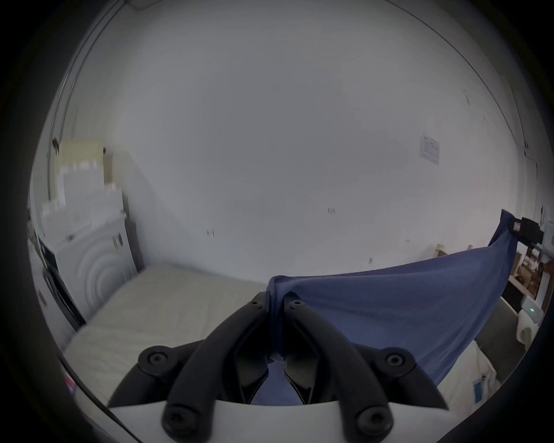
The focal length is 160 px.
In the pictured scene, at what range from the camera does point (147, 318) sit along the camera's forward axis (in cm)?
49.3

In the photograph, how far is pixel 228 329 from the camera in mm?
64

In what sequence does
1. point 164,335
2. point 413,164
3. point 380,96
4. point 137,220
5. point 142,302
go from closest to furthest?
1. point 164,335
2. point 142,302
3. point 380,96
4. point 413,164
5. point 137,220

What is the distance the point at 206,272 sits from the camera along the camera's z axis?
951 mm

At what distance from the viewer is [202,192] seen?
2.685 feet

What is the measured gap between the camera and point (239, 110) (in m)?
0.68

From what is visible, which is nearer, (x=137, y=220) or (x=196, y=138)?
(x=196, y=138)

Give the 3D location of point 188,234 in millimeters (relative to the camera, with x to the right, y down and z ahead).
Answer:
(-534, 72, 894)

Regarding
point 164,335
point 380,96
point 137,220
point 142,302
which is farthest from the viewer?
point 137,220

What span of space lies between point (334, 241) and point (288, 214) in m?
0.31

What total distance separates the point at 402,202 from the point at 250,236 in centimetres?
93.6

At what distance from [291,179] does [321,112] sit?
38.5 centimetres

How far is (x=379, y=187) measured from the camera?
0.79 meters

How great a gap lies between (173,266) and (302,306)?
1.12 metres

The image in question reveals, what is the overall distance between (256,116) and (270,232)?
60.8 cm

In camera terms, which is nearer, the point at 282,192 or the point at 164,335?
the point at 164,335

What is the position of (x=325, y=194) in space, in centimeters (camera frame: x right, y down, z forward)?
(24.3, -14.2, 80.8)

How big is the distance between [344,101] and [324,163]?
1.208ft

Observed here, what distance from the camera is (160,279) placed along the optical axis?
0.76 metres

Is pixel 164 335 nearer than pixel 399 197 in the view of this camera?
Yes

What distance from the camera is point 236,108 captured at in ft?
2.23

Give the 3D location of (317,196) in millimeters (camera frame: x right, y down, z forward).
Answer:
(203, -132, 812)

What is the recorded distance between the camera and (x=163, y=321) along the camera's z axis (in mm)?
518
